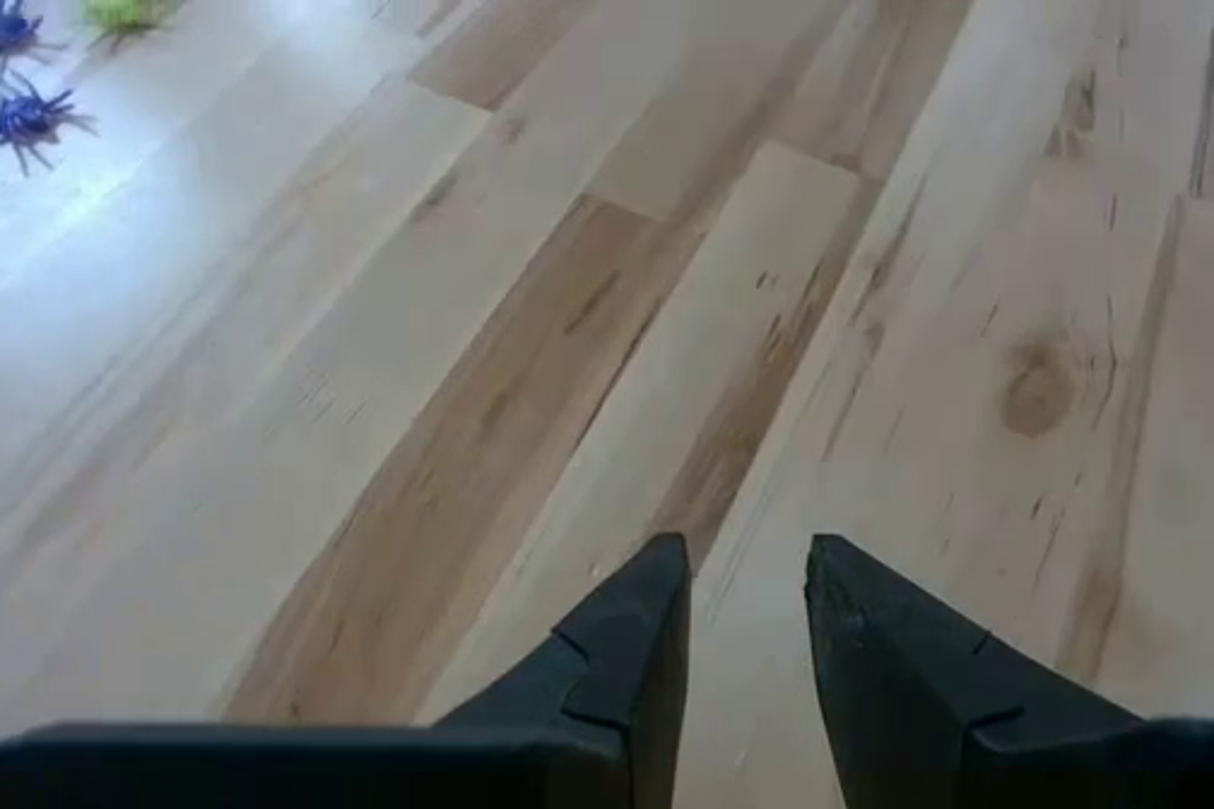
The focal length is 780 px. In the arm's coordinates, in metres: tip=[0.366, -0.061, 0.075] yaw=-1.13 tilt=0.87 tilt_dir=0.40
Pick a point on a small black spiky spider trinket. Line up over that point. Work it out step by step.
Small black spiky spider trinket: at (22, 121)
Spot straight below the gripper: (712, 700)
Offset right in the picture: about -0.230 m
Offset up in the picture: about 0.184 m
Picture right, in the arm's axes = (cos(yaw), sin(yaw)) = (cos(-1.13), sin(-1.13)) = (0.427, -0.904)
Picture up, in the arm's axes = (-sin(yaw), cos(yaw)) = (0.904, 0.427)
Move = offset right * picture right + offset up * picture up = -0.230 * (0.427, -0.904) + 0.184 * (0.904, 0.427) = (0.068, 0.286) m
New position = tip + move = (0.366, -0.061) + (0.068, 0.286) = (0.434, 0.225) m
Distance to move = sqrt(0.068^2 + 0.286^2) = 0.294 m
Lined up before moving (within 0.02 m)? 0.294 >= 0.02, so no
